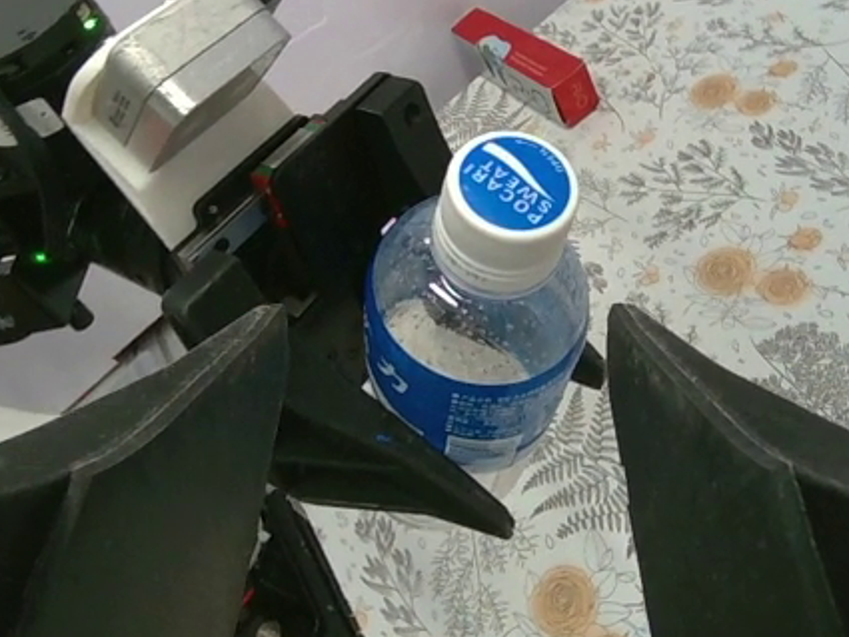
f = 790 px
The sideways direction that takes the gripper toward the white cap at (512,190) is right.
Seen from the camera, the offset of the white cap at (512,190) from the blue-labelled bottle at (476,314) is 0in to the right, 1in up and 1in back.
